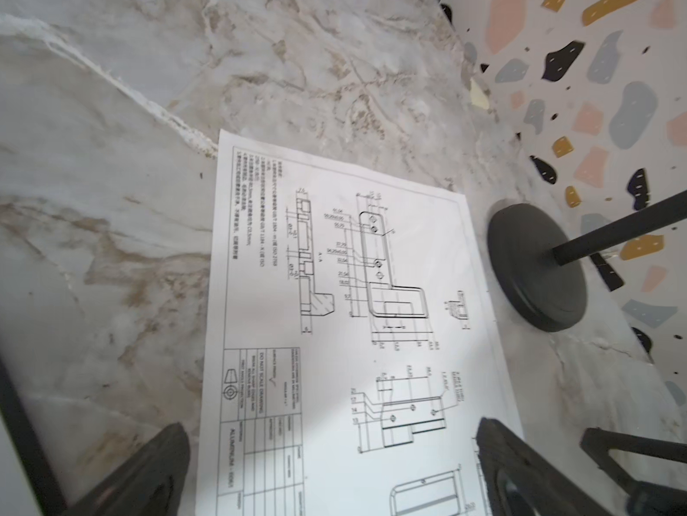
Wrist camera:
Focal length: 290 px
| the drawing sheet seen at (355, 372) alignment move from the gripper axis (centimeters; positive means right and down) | 1, 4 |
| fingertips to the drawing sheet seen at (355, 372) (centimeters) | 8 |
